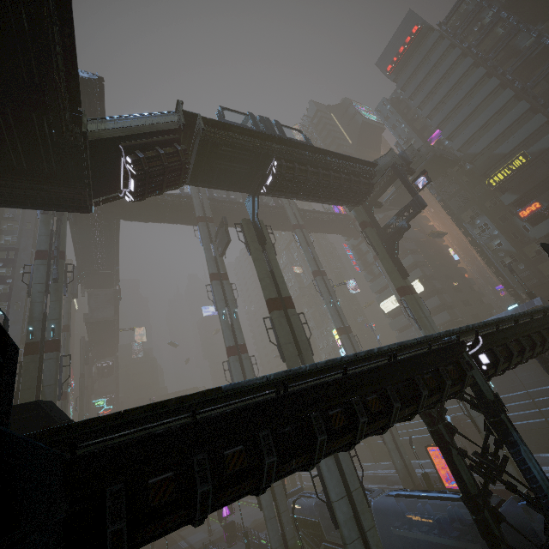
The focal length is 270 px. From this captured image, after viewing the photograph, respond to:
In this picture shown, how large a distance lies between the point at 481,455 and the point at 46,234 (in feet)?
117

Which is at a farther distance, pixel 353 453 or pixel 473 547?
pixel 353 453

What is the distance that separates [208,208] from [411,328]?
43690 millimetres

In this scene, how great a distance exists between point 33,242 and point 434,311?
7075 cm

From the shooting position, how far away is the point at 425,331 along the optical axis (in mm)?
26422

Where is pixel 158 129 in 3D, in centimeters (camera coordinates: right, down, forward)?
(-725, -907, 1712)

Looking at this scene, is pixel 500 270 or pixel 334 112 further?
pixel 334 112

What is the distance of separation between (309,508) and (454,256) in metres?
56.0

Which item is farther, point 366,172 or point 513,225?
point 513,225

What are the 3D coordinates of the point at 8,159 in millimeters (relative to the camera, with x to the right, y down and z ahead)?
(-13266, -5704, 13672)

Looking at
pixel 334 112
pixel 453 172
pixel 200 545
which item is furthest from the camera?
pixel 334 112

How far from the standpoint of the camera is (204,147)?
1958cm

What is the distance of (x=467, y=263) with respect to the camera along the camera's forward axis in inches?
2785

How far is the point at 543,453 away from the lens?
2900 centimetres

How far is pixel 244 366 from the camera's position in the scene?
27938 mm

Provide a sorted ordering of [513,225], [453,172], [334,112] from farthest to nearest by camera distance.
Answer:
[334,112]
[453,172]
[513,225]

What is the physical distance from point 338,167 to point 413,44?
146ft

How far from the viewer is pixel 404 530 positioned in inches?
667

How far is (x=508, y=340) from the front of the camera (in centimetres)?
1312

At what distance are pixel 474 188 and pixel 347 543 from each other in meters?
50.2

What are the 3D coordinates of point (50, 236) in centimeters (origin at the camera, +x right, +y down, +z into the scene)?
(-2178, -371, 2666)

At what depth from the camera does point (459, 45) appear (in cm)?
4544

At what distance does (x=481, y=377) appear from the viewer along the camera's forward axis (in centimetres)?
1054
